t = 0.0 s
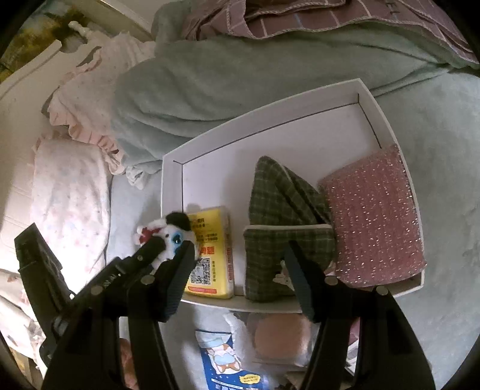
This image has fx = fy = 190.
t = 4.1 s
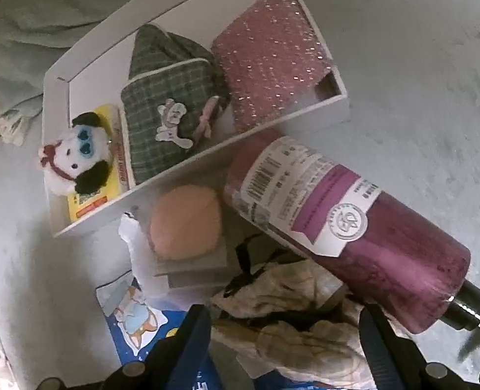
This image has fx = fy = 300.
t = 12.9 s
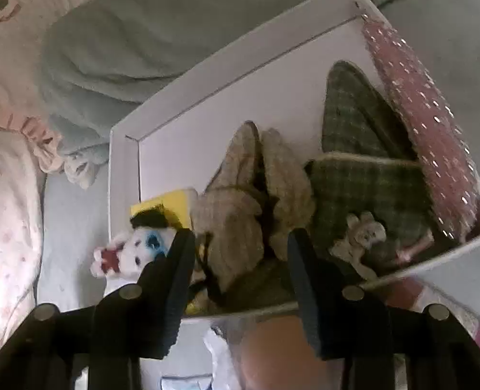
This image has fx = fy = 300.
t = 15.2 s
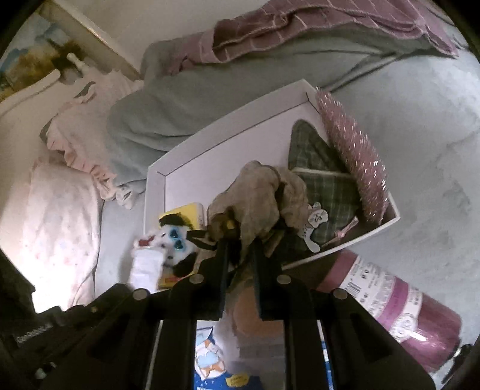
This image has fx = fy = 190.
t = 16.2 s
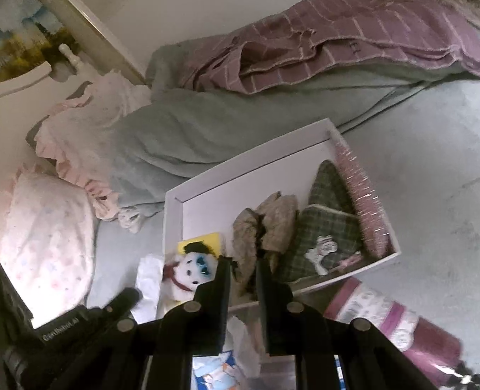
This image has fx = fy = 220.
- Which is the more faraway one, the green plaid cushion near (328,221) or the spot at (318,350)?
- Farther: the green plaid cushion near (328,221)
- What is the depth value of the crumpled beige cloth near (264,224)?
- 0.19 m or so.
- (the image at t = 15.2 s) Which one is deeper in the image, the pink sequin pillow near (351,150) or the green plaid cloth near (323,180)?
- The green plaid cloth is deeper.
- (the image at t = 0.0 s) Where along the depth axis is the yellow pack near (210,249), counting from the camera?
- Somewhere near 0.19 m.
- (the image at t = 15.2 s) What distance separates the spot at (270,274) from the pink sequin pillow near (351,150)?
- I get 0.08 m.
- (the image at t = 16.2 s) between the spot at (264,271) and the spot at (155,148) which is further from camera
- The spot at (155,148).
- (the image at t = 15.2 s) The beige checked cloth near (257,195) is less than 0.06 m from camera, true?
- no
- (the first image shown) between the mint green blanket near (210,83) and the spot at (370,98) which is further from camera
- That would be the mint green blanket near (210,83).
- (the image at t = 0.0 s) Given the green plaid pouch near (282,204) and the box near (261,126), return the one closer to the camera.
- The green plaid pouch is in front.
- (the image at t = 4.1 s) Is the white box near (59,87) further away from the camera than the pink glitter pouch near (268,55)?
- yes
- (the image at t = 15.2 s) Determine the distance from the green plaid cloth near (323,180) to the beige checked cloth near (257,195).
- Roughly 0.05 m.
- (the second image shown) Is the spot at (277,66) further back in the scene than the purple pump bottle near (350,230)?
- yes
